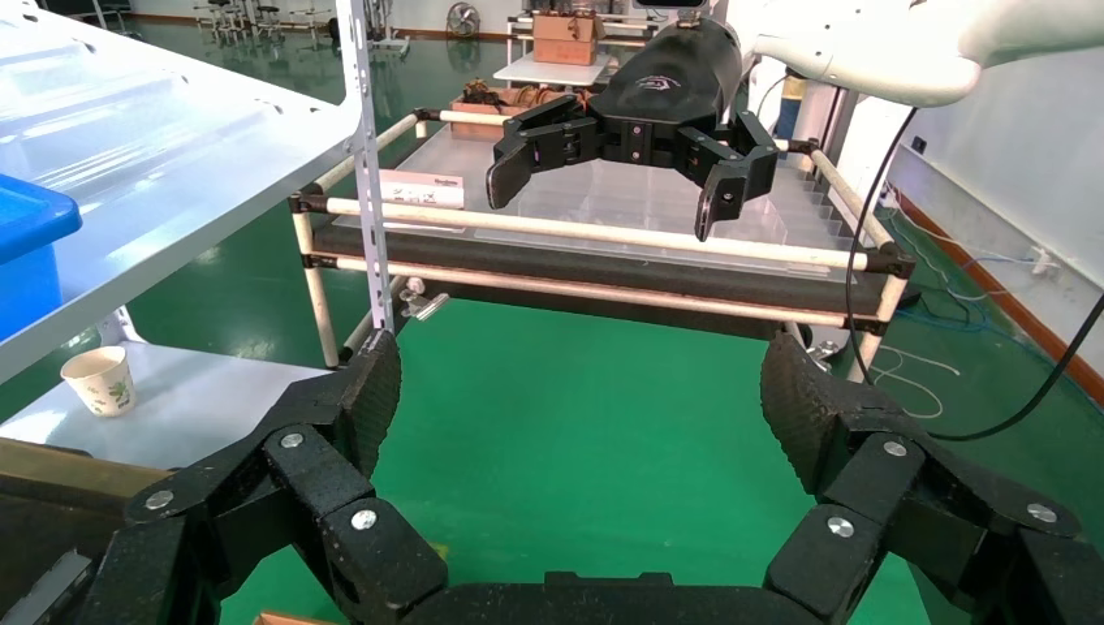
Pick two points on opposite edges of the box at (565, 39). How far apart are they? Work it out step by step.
Actual size ≈ 34.0 cm
Edge pixels: (534, 39), (597, 40)
Size in the image = √((597 - 534)² + (40 - 39)²) = 63 px
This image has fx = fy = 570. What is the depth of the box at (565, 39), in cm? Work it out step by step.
Distance = focal length × actual size / size in the image = 570 × 34.0 / 63 = 307.6 cm
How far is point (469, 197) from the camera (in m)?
1.127
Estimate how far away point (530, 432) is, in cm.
64.0
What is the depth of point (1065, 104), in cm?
228.5
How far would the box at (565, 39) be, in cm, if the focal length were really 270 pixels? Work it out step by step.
Distance = focal length × actual size / size in the image = 270 × 34.0 / 63 = 145.7 cm
